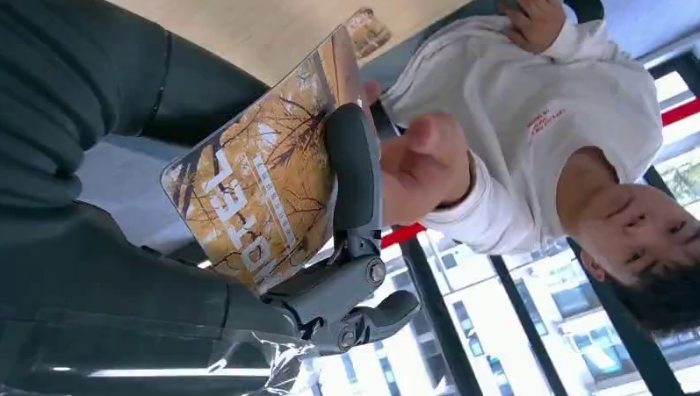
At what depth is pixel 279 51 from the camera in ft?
1.714

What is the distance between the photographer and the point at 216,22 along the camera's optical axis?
442mm

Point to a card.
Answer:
(258, 185)

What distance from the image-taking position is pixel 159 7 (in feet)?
1.312

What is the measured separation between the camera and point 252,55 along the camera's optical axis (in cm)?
51.3

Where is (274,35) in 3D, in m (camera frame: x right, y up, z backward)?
(-0.098, 0.211, -0.493)

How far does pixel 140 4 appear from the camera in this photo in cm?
38.8

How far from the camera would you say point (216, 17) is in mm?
436

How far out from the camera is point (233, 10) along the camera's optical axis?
435 millimetres

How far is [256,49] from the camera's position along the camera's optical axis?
505 mm
